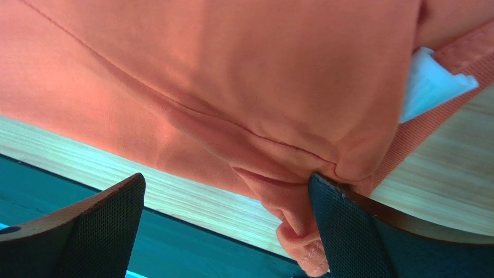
For the orange fabric at pixel x=232, y=85 versus the small white label at pixel x=435, y=86, the item nearer the tool tip is the orange fabric.
